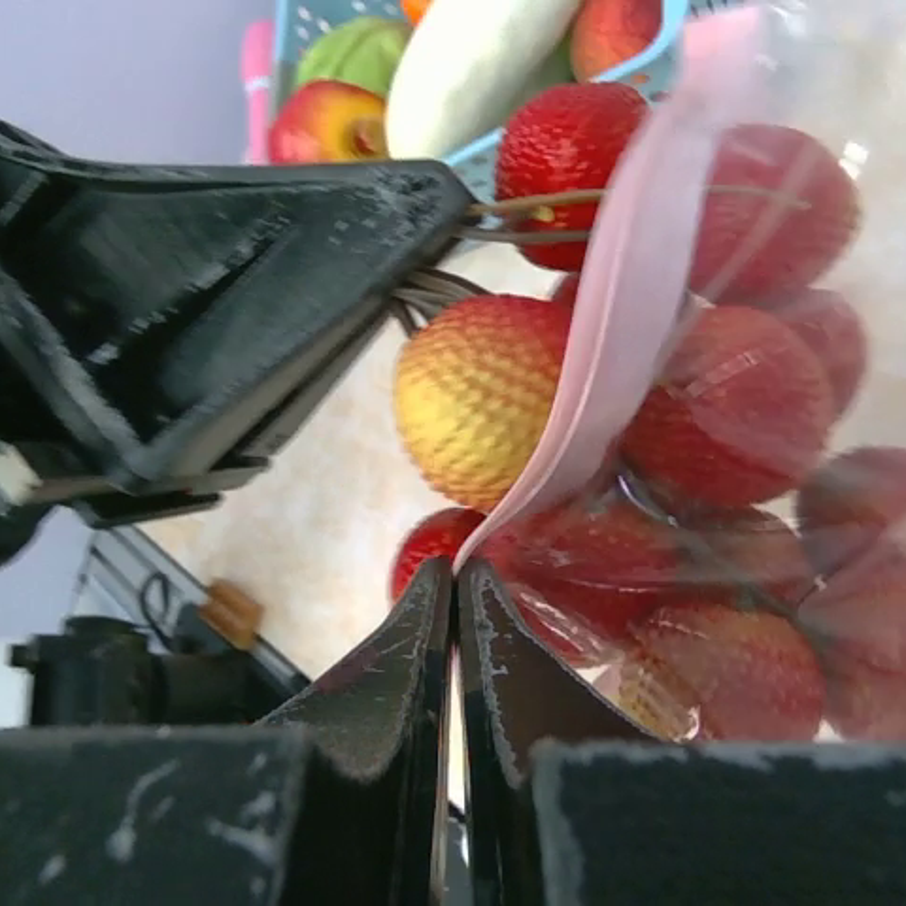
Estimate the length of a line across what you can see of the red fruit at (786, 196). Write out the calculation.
True span: about 3.1 cm
Edge pixels: (763, 295), (801, 133)
Apparent span = sqrt((801 - 763)^2 + (295 - 133)^2) = 166 px
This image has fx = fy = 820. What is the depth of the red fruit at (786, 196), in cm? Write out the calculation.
Depth = focal length * true span / apparent span = 820 * 3.1 / 166 = 15.3 cm
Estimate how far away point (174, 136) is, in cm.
72.8
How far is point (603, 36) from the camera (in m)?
0.36
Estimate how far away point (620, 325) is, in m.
0.12
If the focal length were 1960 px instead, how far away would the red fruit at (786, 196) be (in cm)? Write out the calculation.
Depth = focal length * true span / apparent span = 1960 * 3.1 / 166 = 36.6 cm
